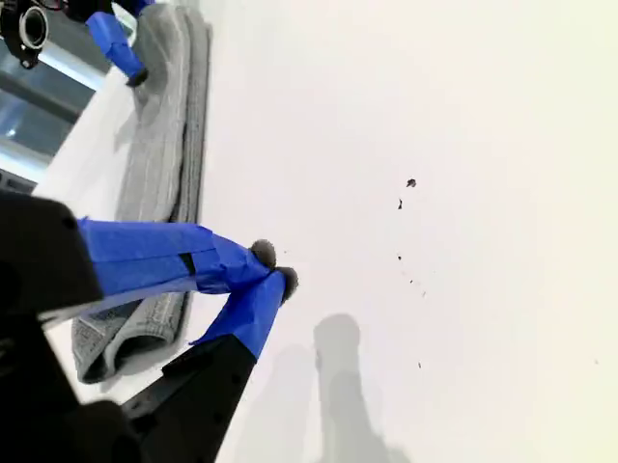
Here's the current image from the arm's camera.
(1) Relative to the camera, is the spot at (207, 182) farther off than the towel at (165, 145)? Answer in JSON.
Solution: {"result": false}
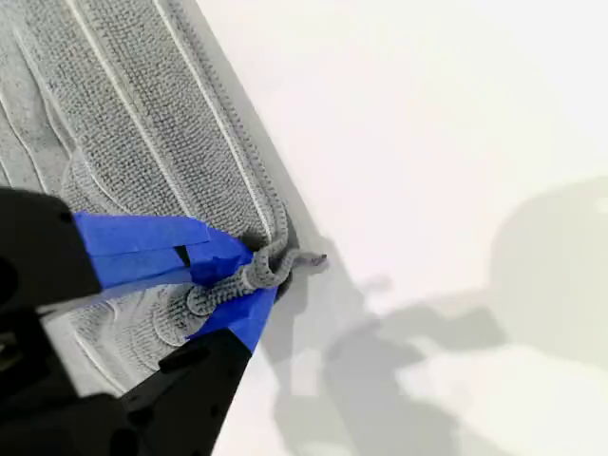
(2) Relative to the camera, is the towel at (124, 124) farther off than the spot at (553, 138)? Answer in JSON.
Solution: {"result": true}
